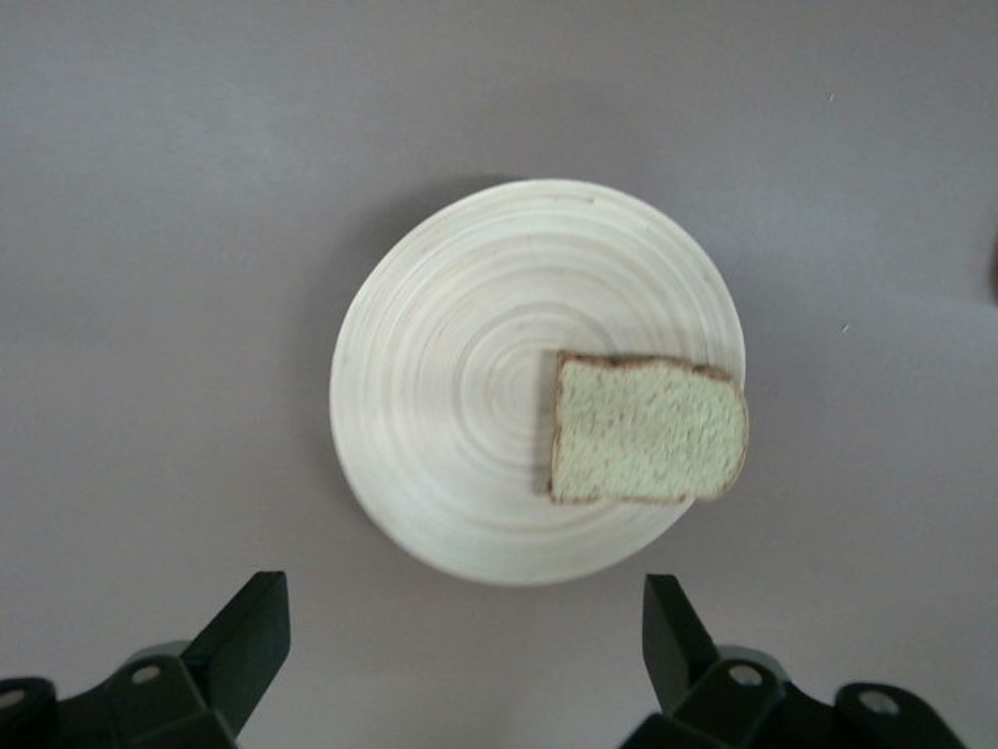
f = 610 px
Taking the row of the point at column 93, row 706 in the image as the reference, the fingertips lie above it.
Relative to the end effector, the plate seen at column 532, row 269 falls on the right.
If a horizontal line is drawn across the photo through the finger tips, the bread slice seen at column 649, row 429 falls above it.
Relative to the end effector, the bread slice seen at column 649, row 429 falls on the right.
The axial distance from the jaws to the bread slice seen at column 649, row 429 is 11 inches.
